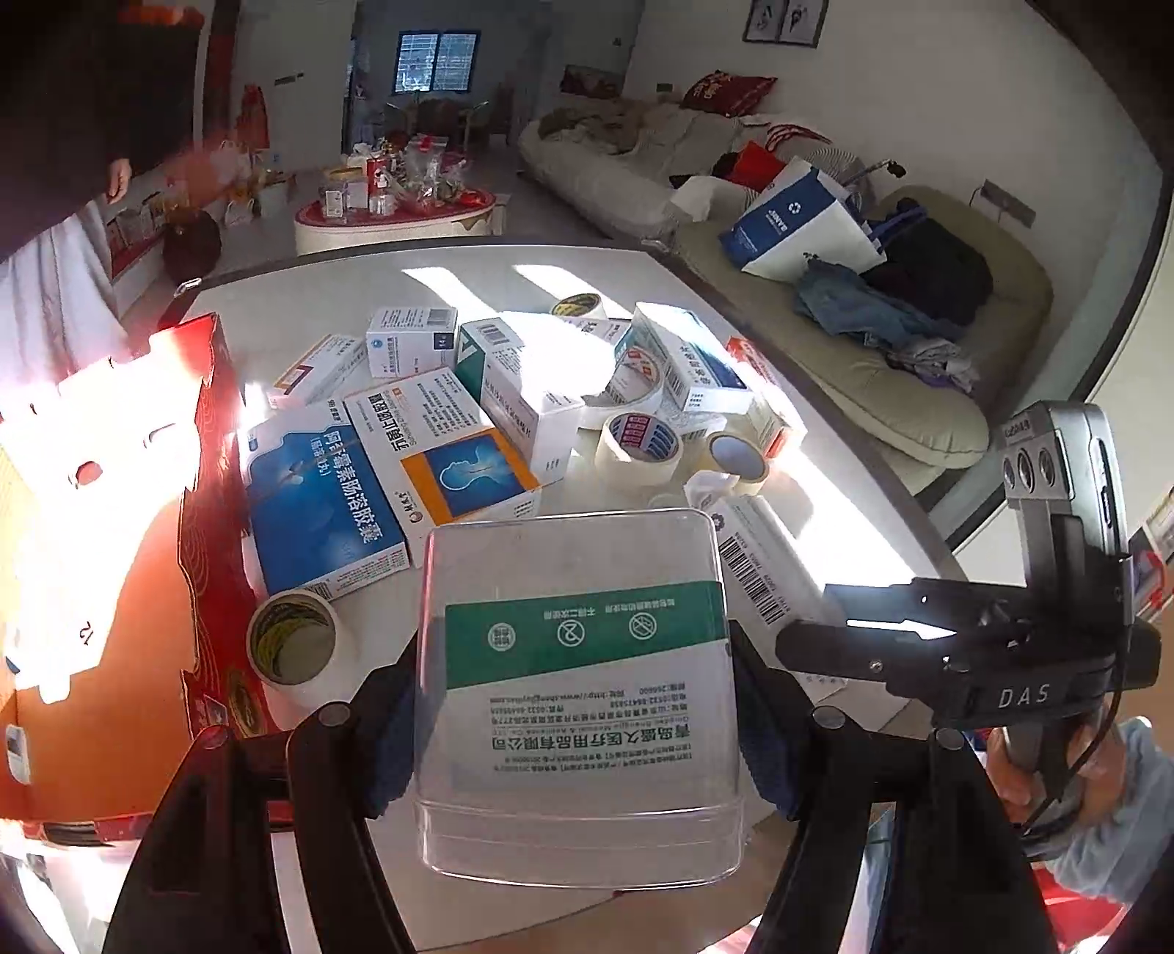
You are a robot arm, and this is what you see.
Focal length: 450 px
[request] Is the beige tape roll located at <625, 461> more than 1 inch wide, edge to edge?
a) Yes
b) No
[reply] a
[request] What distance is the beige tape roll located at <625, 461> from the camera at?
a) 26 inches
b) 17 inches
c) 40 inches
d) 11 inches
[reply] d
